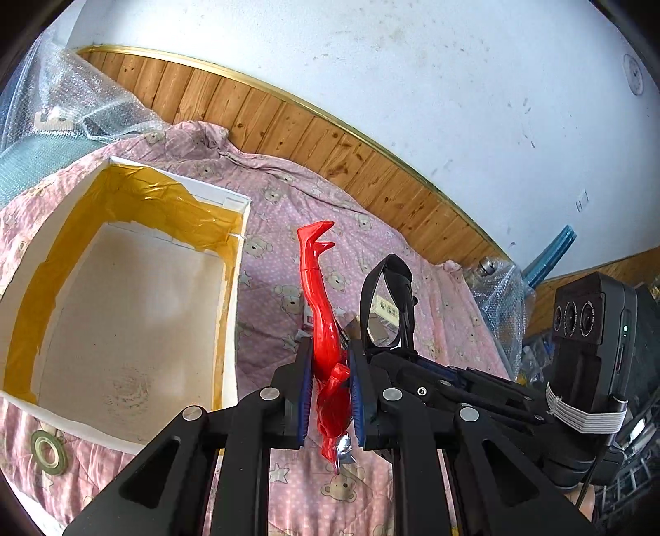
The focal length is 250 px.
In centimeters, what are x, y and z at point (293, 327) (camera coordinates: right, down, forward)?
(-5.4, 7.3, 37.4)

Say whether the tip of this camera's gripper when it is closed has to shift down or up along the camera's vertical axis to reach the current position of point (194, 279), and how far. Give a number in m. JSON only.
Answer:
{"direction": "up", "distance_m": 0.035}

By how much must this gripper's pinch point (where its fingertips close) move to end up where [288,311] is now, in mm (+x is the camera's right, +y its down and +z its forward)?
(-63, 16, 260)

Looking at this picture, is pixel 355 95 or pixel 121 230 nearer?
pixel 121 230

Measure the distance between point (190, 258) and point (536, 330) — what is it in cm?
198.3

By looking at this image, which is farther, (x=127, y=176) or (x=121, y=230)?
(x=121, y=230)

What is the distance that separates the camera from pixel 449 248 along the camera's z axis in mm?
852

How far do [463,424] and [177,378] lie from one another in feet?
0.909

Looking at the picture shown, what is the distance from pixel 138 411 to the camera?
17.9cm

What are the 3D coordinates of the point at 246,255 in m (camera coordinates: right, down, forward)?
(-0.142, -0.042, 0.417)

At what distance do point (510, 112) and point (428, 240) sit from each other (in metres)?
0.540

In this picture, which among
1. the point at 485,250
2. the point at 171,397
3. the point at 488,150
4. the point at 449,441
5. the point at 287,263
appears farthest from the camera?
the point at 485,250

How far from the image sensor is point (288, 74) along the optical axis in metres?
0.466

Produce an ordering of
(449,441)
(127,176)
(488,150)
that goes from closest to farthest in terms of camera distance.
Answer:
(449,441)
(127,176)
(488,150)

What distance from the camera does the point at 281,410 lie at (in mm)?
73

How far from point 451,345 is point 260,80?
838mm

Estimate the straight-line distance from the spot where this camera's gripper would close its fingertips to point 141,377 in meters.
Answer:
0.227

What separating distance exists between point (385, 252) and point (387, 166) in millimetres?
250

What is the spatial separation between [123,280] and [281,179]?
1.614ft

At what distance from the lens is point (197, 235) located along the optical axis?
1.099ft

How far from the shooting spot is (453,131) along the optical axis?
567 mm

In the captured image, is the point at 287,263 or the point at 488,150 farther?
the point at 488,150

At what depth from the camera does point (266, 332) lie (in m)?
0.340

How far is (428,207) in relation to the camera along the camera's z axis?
0.739m

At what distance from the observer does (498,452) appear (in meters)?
0.046

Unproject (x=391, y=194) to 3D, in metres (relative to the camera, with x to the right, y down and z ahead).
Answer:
(0.185, -0.253, 0.710)

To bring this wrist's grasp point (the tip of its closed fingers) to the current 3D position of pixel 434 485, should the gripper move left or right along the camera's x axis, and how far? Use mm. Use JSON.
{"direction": "right", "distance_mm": 24}
